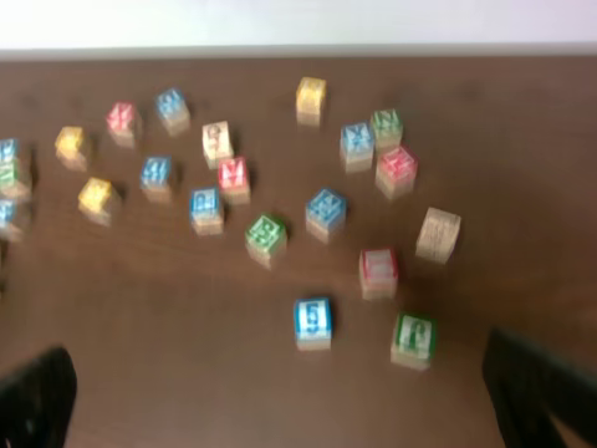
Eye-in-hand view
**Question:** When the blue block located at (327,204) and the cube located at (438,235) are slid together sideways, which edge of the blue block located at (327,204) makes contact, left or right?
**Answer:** Right

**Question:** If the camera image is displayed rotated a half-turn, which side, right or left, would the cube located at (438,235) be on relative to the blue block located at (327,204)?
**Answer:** Left

